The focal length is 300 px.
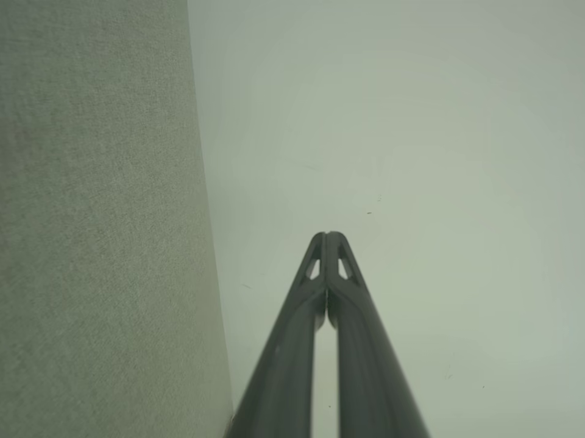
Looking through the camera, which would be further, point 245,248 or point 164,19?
point 245,248

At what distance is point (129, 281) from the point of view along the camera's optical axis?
0.676ft

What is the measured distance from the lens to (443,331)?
634 mm

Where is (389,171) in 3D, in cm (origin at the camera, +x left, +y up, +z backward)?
(-16.7, 8.3, -50.3)

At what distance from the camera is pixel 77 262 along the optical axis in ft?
0.53

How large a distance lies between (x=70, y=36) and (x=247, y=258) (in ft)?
1.64

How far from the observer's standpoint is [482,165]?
47.5cm

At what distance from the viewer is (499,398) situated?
0.70 meters

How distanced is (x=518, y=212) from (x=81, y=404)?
2.052ft

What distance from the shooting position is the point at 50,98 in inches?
5.48

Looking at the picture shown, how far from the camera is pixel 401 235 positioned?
0.55 meters

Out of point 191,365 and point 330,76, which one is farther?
point 330,76

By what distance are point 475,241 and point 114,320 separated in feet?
1.86

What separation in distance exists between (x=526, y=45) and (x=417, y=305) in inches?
19.78

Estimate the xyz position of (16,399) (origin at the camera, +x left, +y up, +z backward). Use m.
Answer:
(0.119, -0.078, -0.133)

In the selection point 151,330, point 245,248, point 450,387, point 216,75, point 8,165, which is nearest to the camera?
point 8,165

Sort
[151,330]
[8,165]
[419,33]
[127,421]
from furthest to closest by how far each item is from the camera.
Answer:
1. [419,33]
2. [151,330]
3. [127,421]
4. [8,165]

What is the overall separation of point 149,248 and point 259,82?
0.34 m

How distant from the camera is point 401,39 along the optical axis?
41.6 centimetres

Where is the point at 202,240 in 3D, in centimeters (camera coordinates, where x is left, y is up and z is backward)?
(10.1, -2.5, -35.0)

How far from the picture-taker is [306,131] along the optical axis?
49.1 centimetres

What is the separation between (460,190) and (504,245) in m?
0.15

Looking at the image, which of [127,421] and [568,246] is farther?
[568,246]
